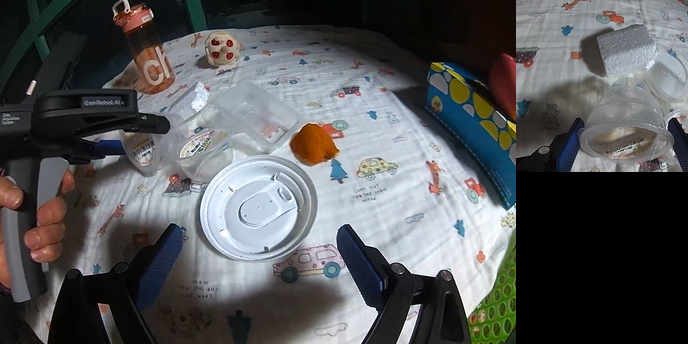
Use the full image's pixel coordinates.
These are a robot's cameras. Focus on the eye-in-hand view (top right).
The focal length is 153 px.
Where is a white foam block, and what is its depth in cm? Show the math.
Pixel: (628, 51)
Edges: (601, 58), (656, 43)
Apparent size = √((656 − 601)² + (58 − 43)²) = 57 px
Physical size ≈ 6.2 cm
Distance from the camera = focal length × physical size / apparent size = 153 × 6.2 / 57 = 16.6 cm
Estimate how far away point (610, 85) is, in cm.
17.5
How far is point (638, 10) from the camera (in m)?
0.26
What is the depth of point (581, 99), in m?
0.16
